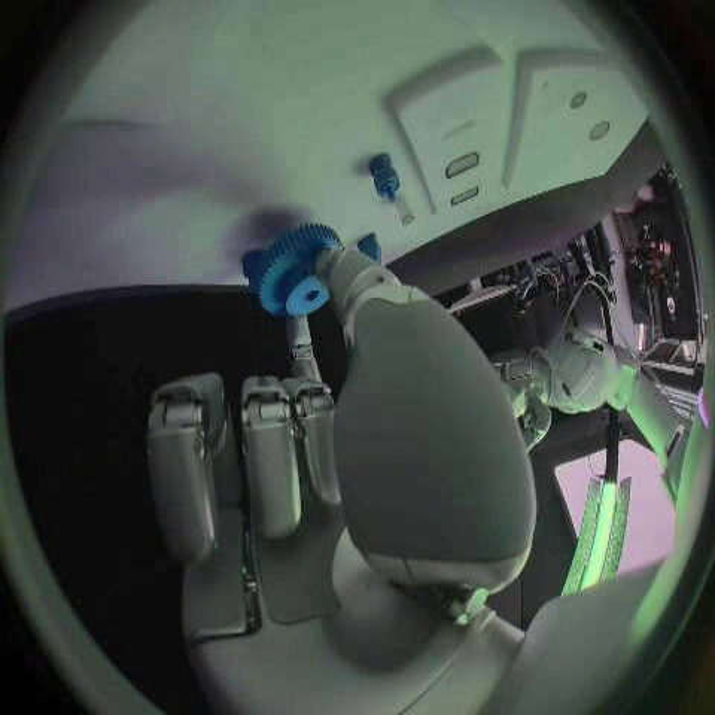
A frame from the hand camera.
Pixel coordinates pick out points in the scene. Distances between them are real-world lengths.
As the crow flies, pixel [349, 161] to pixel [356, 194] is 0.03 m.
As the crow flies, pixel [417, 256] to pixel [298, 182] is 0.20 m.
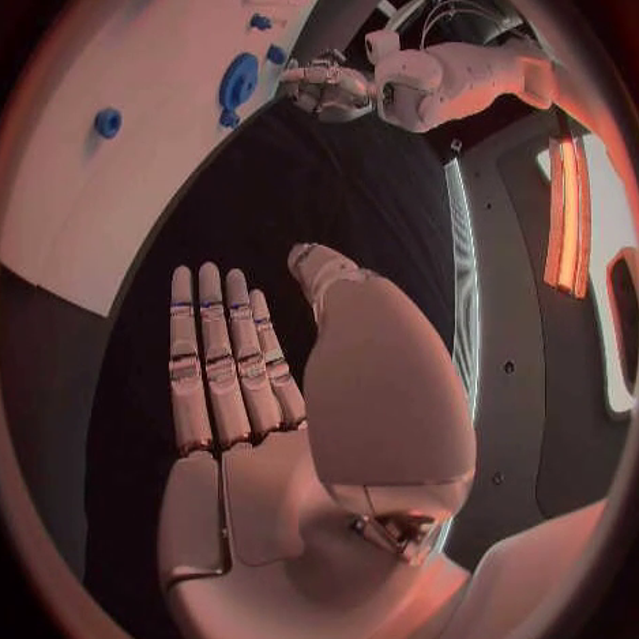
As the crow flies, pixel [403, 160] to pixel [365, 181] is 0.69 m.
As the crow flies, pixel [371, 228] to pixel [413, 172] is 0.91 m.
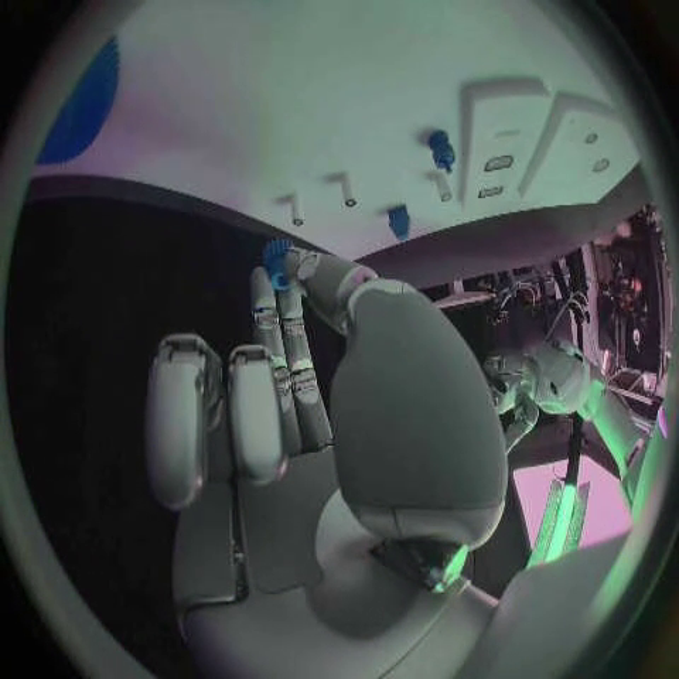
As the crow flies, pixel [396, 193] to pixel [269, 211] is 0.11 m.
As the crow flies, pixel [320, 129] to pixel [379, 208] is 0.10 m.
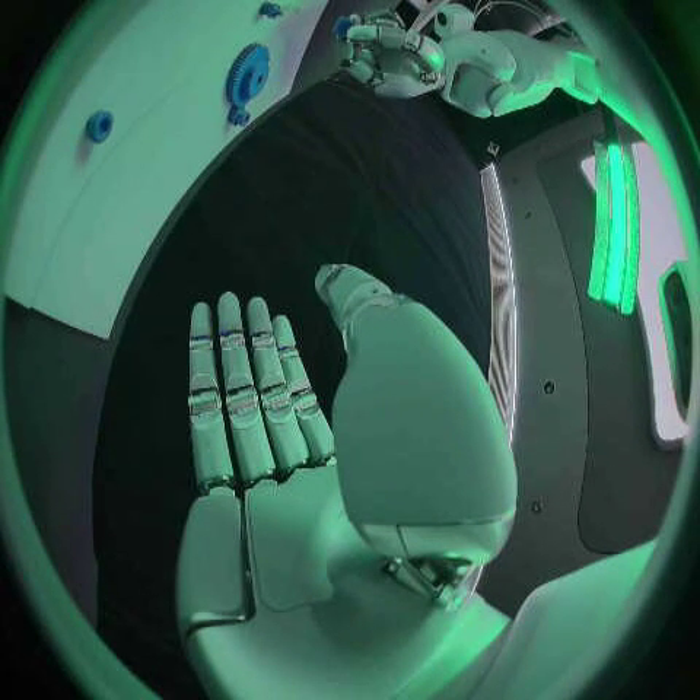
As the crow flies, pixel [477, 315] to pixel [512, 283] is 0.53 m.
As the crow flies, pixel [465, 172] to pixel [457, 161] is 0.15 m.
